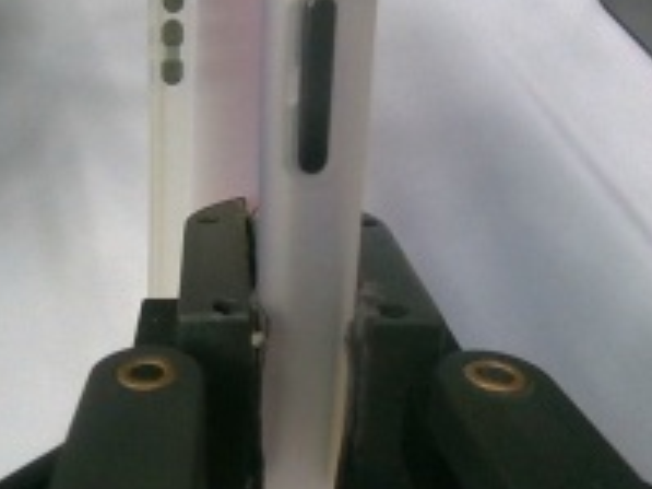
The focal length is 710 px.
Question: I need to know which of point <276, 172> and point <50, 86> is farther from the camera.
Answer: Point <50, 86>.

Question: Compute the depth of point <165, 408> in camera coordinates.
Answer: Around 6.4cm.

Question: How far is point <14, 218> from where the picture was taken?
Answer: Around 27.5cm.

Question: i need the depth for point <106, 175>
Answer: Around 27.6cm.

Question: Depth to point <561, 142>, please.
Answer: Around 26.0cm.

